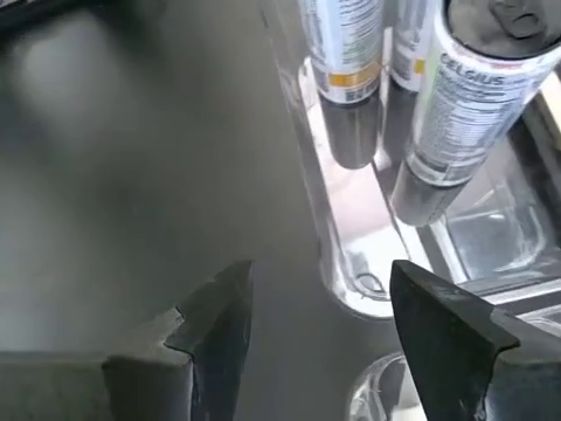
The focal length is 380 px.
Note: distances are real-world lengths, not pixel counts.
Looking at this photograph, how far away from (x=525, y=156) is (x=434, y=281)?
25.8 cm

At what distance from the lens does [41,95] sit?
0.415 metres

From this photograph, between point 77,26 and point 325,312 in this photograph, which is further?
point 77,26

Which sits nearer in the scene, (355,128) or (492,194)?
(492,194)

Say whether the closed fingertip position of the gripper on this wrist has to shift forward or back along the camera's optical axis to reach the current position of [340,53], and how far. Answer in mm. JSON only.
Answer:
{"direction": "forward", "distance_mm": 148}

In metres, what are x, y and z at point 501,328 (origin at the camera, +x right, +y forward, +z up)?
(0.040, 0.067, -0.021)

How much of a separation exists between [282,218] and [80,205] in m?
0.202

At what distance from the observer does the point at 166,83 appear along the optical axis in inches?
15.10

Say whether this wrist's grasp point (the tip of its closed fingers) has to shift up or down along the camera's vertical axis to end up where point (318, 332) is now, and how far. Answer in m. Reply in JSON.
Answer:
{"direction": "down", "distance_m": 0.075}

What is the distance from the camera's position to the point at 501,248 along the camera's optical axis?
0.276 meters

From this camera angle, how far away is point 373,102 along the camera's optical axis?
32.8 cm

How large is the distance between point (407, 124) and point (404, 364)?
18.9 centimetres

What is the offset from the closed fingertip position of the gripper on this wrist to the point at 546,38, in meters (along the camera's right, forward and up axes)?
(0.097, 0.043, 0.089)

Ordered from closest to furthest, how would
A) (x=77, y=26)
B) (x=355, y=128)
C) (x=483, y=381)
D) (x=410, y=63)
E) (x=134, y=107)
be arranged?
(x=483, y=381) → (x=410, y=63) → (x=355, y=128) → (x=134, y=107) → (x=77, y=26)

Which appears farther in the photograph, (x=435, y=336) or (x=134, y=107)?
(x=134, y=107)

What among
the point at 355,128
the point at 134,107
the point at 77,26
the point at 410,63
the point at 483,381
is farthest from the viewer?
the point at 77,26

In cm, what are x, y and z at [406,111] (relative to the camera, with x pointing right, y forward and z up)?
(10.7, 32.0, 8.4)

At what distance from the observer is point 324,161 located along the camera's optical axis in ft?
1.065

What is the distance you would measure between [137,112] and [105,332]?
211 millimetres

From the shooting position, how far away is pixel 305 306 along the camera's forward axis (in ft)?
0.976

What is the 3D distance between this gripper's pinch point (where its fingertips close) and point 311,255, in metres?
0.199

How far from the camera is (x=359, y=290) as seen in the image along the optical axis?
0.291m

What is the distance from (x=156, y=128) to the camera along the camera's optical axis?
0.372 meters

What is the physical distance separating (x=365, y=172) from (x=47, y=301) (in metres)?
0.309

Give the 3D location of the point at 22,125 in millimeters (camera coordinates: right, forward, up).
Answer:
(-279, 409, 92)

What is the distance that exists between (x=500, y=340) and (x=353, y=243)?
0.240 m

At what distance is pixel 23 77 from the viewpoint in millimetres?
428
